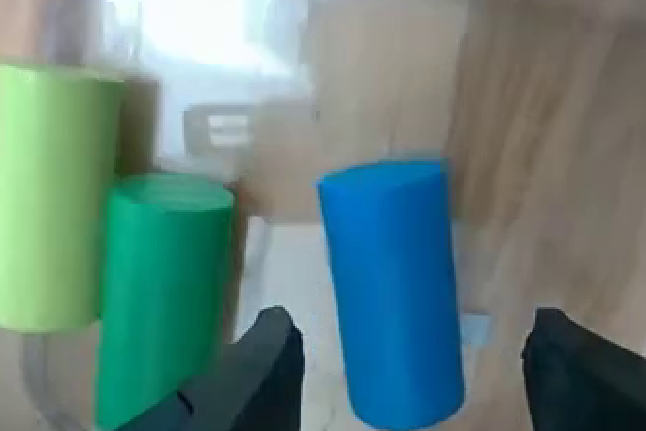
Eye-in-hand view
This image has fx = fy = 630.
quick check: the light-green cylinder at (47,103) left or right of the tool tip Left.
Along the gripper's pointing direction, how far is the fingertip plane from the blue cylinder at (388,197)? 3.3 cm.
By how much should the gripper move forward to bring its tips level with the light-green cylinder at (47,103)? 3.6 cm.
